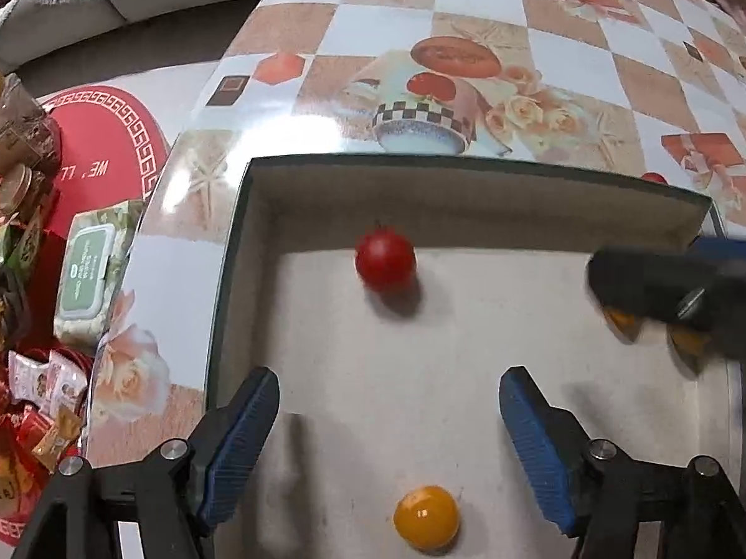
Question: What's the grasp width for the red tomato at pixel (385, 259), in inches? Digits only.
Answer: 0.9

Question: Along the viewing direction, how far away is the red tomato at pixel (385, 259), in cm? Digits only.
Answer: 13.5

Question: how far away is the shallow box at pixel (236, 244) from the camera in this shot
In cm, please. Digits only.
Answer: 12.5

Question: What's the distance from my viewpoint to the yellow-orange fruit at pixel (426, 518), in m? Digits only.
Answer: 0.103

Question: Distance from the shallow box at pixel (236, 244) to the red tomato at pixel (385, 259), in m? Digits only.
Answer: 0.052

